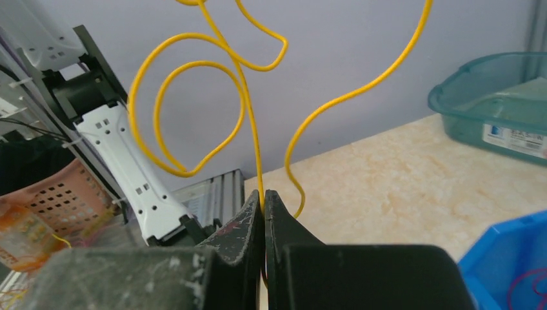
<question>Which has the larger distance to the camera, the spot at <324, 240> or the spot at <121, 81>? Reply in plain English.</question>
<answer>The spot at <121, 81> is further away.</answer>
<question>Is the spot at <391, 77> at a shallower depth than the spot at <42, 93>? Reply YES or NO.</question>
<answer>NO.</answer>
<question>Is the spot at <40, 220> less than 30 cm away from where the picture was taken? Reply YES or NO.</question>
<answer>NO.</answer>
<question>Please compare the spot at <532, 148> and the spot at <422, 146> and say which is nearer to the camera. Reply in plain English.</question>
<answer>The spot at <532, 148> is closer.</answer>
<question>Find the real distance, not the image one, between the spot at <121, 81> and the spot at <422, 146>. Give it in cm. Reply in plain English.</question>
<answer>Just about 62.1 cm.</answer>
